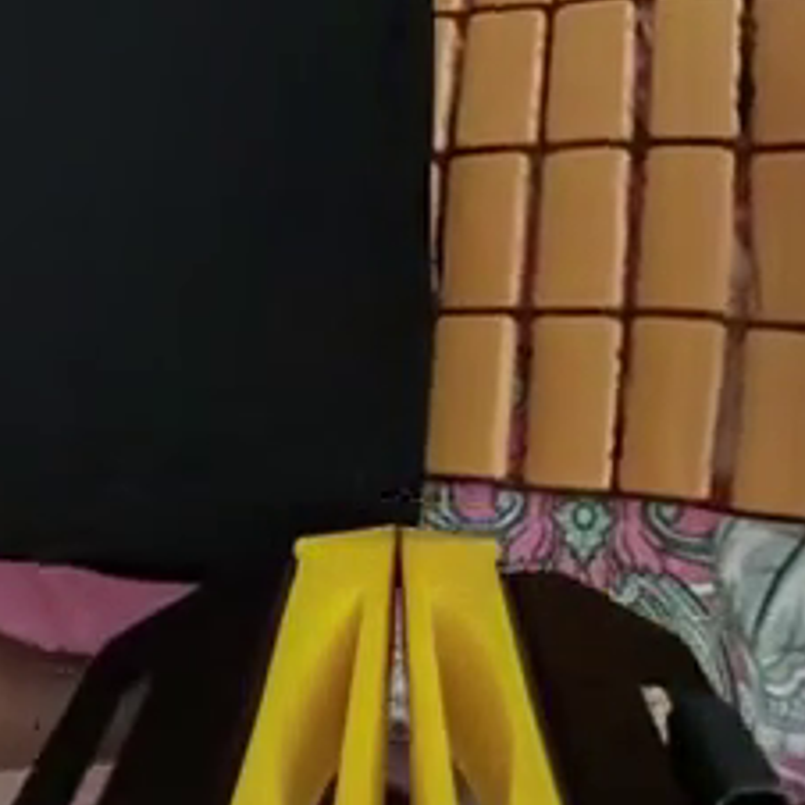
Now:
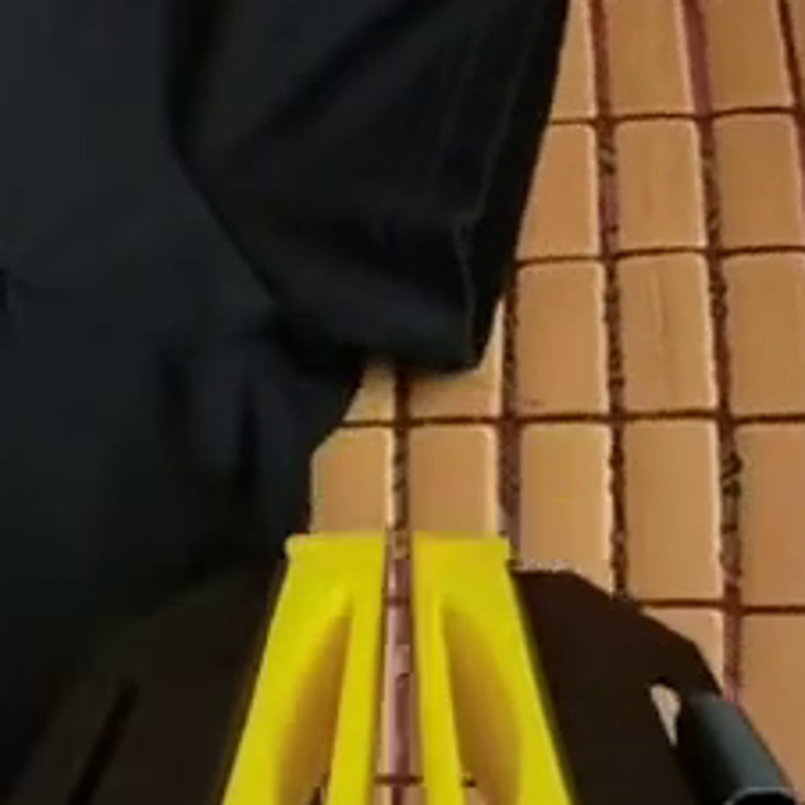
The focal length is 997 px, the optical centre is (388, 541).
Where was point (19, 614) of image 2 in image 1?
out of view
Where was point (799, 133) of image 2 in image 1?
out of view
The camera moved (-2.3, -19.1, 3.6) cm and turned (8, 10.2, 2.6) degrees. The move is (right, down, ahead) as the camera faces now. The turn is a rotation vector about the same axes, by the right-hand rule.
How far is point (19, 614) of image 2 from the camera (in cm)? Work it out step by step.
In image 1: out of view, so can't triangulate
Estimated depth ~ 20.0 cm
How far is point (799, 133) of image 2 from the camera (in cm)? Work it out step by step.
In image 1: out of view, so can't triangulate
Estimated depth ~ 17.4 cm
